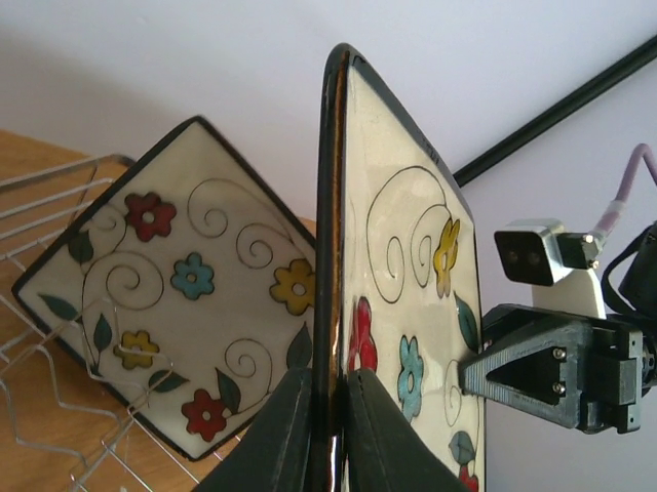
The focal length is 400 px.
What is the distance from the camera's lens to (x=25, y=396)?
1.018 ft

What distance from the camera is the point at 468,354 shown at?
25.1 cm

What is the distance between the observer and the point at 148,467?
0.35 meters

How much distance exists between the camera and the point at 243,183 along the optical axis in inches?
11.82

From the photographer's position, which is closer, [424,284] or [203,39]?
[424,284]

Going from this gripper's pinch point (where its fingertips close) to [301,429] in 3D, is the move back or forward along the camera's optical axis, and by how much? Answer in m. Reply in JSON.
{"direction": "back", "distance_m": 0.029}

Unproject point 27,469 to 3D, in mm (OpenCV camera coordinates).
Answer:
(-216, 161, 288)

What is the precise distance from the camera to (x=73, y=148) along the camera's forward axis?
47.2 centimetres

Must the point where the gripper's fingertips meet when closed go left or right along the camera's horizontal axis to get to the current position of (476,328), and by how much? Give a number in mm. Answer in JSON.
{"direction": "right", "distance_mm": 100}

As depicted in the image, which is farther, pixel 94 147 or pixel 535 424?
pixel 535 424

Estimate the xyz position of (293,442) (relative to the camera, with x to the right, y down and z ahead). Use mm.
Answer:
(-5, 30, 62)

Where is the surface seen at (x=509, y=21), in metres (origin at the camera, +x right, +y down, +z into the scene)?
(0.257, -0.316, 0.554)

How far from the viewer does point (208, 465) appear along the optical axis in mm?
393

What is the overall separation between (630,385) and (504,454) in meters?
0.70

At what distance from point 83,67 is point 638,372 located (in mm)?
520

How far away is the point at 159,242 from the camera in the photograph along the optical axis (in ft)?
1.03

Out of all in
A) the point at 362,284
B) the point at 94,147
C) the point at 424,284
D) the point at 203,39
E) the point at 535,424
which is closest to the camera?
the point at 362,284

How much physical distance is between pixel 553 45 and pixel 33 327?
0.78 m

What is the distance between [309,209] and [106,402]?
1.709 ft

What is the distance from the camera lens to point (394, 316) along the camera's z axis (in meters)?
0.15

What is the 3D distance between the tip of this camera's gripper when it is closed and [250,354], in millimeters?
253

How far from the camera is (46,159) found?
0.44 metres

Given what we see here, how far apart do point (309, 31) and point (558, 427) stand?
0.82 metres

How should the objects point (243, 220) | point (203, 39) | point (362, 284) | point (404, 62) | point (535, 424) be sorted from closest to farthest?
point (362, 284) → point (243, 220) → point (203, 39) → point (404, 62) → point (535, 424)

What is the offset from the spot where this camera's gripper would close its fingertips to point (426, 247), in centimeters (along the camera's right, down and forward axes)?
(4.8, -3.5, 10.1)

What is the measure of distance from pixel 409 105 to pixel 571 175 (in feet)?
1.41
